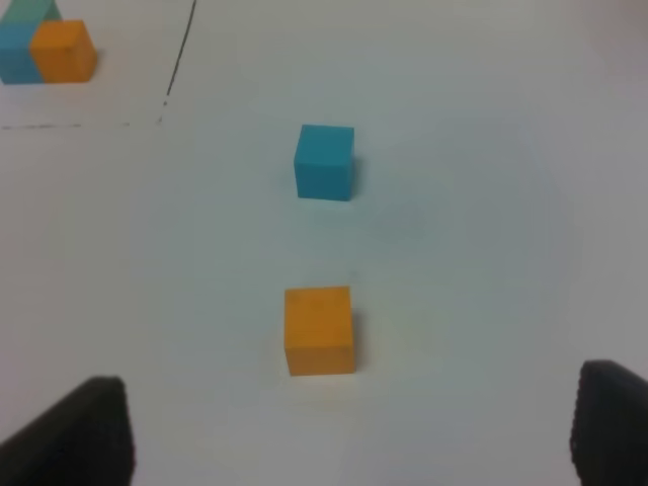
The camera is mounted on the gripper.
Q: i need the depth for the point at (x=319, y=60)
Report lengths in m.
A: 0.588m
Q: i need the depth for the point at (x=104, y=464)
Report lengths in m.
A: 0.107m
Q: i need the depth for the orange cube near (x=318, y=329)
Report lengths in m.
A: 0.362m
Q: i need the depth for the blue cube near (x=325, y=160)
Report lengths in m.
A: 0.446m
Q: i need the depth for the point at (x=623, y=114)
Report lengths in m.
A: 0.536m
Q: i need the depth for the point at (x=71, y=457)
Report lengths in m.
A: 0.095m
